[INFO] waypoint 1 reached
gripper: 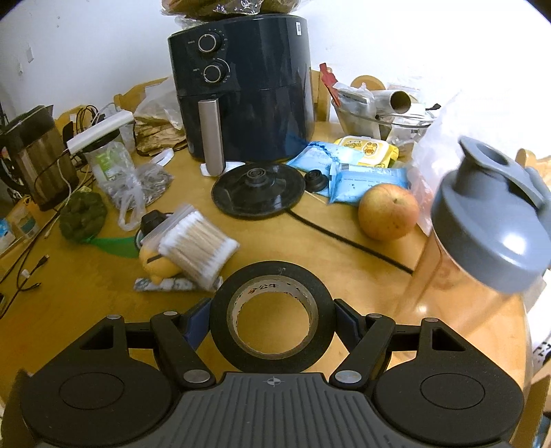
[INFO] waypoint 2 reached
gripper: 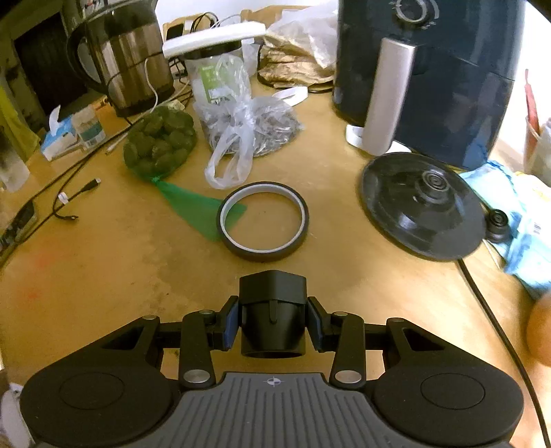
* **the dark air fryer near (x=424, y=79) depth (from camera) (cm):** 20.4
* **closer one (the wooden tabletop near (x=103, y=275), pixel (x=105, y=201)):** wooden tabletop near (x=103, y=275)
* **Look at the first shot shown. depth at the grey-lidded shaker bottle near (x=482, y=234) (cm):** 9.8
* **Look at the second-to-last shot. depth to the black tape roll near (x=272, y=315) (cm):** 27.1
